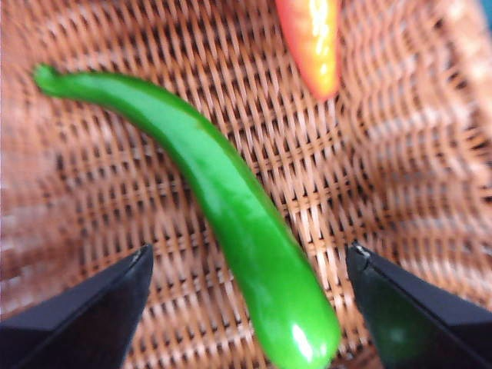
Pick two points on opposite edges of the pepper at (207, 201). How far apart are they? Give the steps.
Physical span ≈ 14.5 cm
Edge pixels: (98, 72), (335, 352)
Span in the image = sqrt((335 - 98)^2 + (352 - 72)^2) = 367 px
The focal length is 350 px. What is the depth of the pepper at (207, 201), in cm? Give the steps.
Depth = focal length * physical span / span in the image = 350 * 14.5 / 367 = 13.8 cm
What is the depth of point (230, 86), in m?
0.163
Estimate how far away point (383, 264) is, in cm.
9.8
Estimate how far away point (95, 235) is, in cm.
15.3
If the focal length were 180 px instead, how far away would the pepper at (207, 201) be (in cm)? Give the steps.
Depth = focal length * physical span / span in the image = 180 * 14.5 / 367 = 7.1 cm
